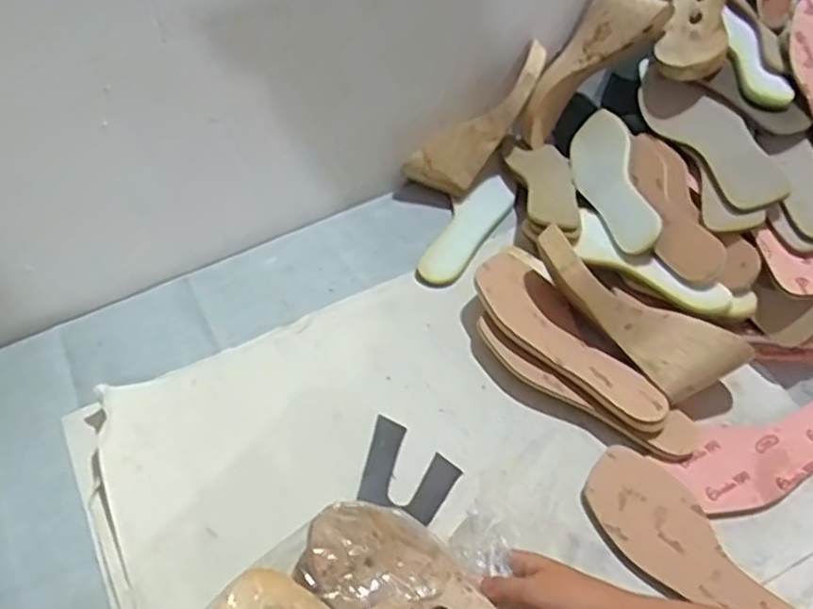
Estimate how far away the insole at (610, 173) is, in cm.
80.8
